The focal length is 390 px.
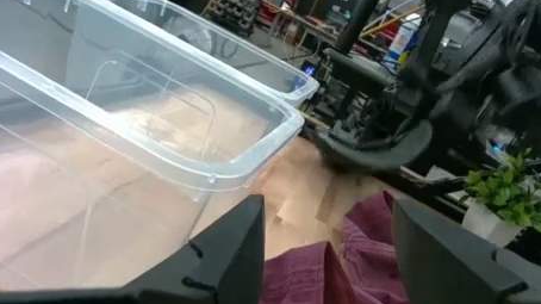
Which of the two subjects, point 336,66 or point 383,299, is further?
point 336,66

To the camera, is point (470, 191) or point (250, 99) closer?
point (250, 99)

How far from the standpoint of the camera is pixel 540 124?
1.553 ft

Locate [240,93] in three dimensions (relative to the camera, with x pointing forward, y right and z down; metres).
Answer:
(0.338, -0.026, -0.051)

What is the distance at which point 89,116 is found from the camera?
0.608 ft

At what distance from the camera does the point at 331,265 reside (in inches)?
12.23

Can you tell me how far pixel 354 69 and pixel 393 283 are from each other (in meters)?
0.70

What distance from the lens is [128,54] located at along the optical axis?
1.192 ft

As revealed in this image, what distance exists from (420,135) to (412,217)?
578mm

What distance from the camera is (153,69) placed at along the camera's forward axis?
14.19 inches

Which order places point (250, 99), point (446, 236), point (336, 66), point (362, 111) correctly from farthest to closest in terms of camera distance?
point (336, 66)
point (362, 111)
point (250, 99)
point (446, 236)

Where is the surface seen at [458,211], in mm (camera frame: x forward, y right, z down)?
(711, 358, 114)

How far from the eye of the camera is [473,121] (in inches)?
21.34

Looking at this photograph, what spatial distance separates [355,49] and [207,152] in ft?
3.10

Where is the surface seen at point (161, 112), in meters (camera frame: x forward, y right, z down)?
(0.383, -0.105, -0.038)

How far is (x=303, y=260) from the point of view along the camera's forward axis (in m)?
0.32

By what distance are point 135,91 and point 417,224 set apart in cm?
34.4

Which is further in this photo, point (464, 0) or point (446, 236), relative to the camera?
point (464, 0)

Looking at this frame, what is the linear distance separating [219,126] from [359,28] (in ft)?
2.80

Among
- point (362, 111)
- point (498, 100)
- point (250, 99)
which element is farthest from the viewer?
point (362, 111)

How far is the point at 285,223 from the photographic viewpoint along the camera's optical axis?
455 mm

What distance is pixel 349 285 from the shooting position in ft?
0.98

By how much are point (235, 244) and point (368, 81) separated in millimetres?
941
